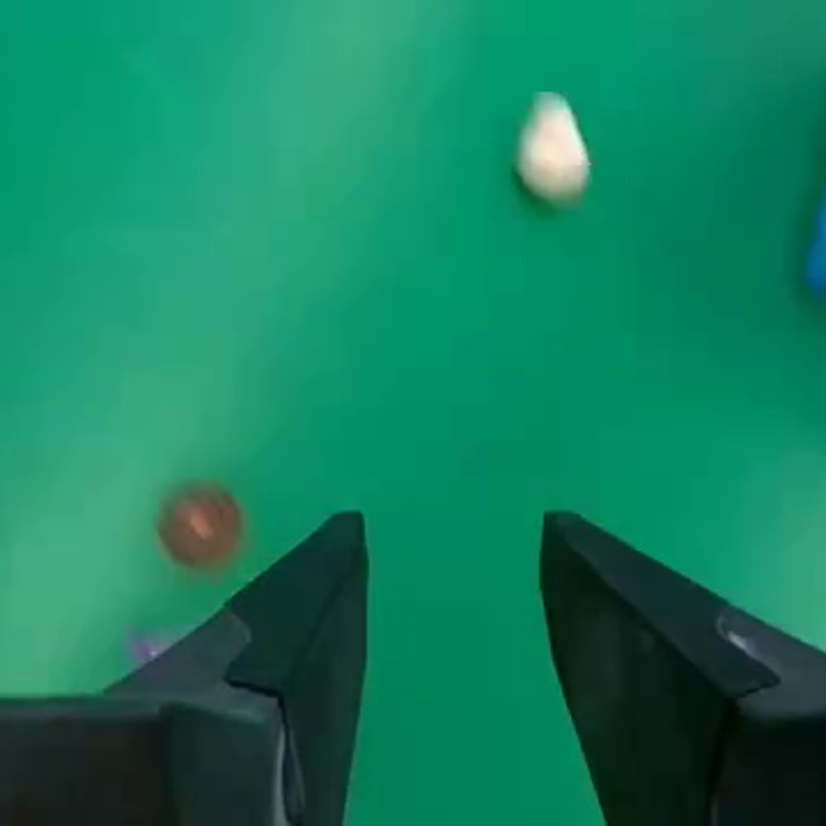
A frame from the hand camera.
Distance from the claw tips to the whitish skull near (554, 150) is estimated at 18.9 cm.
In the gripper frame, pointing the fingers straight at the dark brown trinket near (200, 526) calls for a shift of 6.0 cm to the left and 4.0 cm down.
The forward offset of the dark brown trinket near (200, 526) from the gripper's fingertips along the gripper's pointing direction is 8.1 cm.
